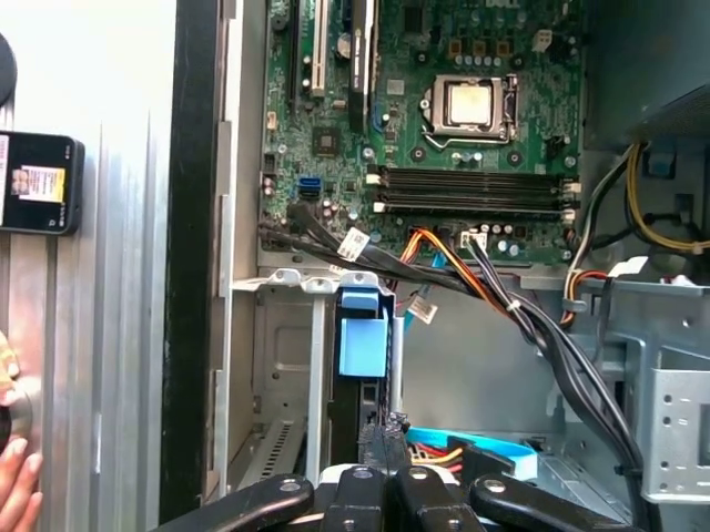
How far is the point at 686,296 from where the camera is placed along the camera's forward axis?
22.2 centimetres

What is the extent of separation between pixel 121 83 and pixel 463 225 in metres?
0.299

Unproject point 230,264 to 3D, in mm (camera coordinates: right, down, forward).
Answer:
(-54, -3, 189)

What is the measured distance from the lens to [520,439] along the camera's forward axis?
13.99 inches

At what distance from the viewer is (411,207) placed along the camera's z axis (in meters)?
0.309

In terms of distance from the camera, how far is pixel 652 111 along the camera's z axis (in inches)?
10.47

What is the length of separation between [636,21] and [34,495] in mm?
566

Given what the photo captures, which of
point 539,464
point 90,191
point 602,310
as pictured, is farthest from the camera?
point 90,191

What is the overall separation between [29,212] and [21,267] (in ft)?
0.159

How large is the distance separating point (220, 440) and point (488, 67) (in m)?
0.318

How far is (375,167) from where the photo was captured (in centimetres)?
31.9

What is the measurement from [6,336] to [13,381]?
0.124 ft

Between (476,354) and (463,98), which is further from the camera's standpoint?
(476,354)

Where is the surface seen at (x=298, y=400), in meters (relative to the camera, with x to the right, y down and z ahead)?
(-0.045, 0.104, 0.353)

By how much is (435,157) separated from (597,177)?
132 mm

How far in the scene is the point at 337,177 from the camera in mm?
338

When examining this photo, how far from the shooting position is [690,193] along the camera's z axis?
349mm

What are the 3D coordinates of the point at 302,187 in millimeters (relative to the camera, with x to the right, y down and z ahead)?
(-40, -63, 333)

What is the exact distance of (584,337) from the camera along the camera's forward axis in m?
0.295

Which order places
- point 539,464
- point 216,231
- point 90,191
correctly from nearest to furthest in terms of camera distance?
point 216,231, point 539,464, point 90,191

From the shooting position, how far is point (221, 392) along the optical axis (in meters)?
0.190

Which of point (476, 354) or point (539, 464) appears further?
point (476, 354)
